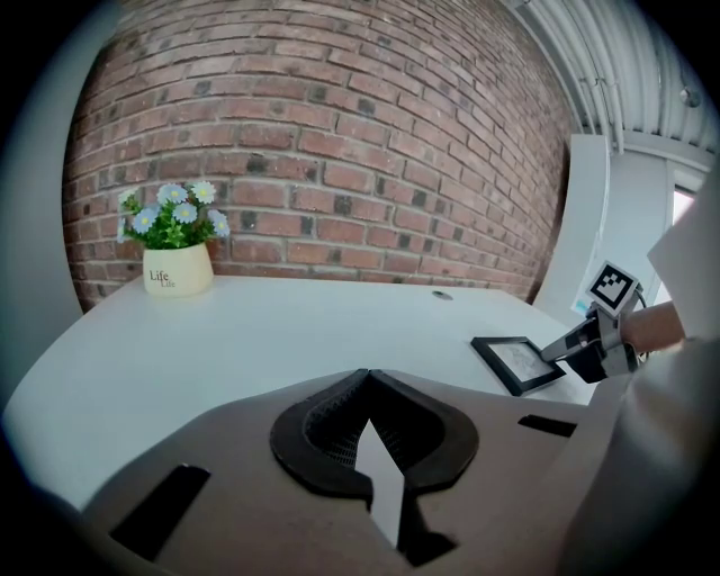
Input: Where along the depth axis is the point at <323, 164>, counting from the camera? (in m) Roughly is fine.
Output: 0.30 meters
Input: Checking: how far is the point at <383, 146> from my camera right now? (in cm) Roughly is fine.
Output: 32 centimeters
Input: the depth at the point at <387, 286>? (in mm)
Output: 422 millimeters
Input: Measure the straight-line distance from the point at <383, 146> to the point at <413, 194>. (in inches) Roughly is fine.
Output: 5 inches
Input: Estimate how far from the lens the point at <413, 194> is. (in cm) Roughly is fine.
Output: 39 centimeters
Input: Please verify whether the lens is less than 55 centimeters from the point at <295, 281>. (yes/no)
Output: yes
